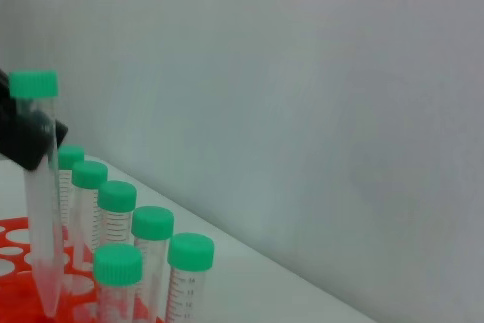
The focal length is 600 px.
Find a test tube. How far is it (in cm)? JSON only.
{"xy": [191, 250], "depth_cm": 25.4}
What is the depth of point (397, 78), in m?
0.416
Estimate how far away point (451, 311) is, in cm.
41.5
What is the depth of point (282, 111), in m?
0.504
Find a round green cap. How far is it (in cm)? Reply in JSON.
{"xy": [116, 262], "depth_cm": 23.7}
